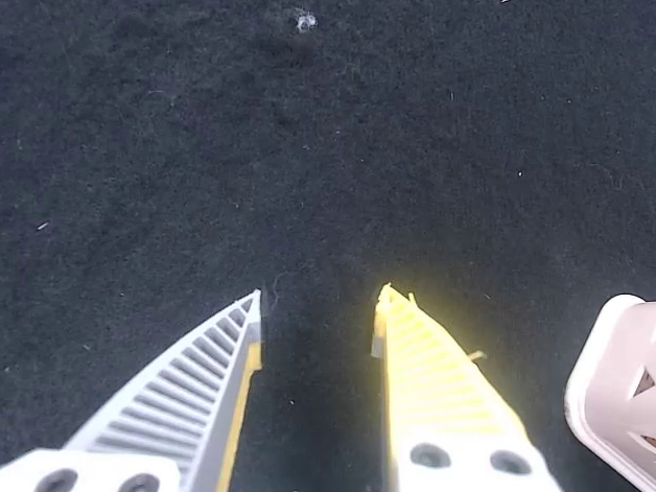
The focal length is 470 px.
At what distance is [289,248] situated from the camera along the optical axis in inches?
6.81

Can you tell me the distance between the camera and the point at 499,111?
8.40 inches

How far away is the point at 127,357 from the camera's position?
15.1cm

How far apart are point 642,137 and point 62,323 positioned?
0.271m

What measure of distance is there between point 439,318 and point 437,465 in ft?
0.370

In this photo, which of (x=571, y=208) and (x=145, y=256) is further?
(x=571, y=208)

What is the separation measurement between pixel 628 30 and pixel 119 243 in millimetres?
269

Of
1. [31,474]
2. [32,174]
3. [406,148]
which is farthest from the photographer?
[406,148]

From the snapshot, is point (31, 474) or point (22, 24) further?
point (22, 24)

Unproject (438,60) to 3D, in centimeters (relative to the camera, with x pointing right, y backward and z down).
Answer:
(4.8, -20.6, -8.0)

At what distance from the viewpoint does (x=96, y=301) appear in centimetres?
15.0

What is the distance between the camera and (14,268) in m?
0.144

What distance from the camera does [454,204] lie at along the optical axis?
0.199 meters

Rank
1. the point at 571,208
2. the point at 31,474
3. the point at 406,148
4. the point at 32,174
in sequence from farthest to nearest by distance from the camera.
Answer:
the point at 571,208 > the point at 406,148 > the point at 32,174 > the point at 31,474

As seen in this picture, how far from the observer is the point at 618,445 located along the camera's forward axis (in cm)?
18.9

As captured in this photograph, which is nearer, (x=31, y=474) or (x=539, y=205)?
(x=31, y=474)

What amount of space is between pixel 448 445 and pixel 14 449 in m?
0.129

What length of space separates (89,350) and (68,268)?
26 mm

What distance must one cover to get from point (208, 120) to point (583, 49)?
18.9 cm

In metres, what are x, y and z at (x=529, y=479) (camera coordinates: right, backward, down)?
(0.031, -0.074, 0.036)

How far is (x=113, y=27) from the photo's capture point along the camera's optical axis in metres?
0.160

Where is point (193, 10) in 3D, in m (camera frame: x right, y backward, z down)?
(-0.049, -0.170, -0.085)

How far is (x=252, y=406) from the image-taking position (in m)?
0.161
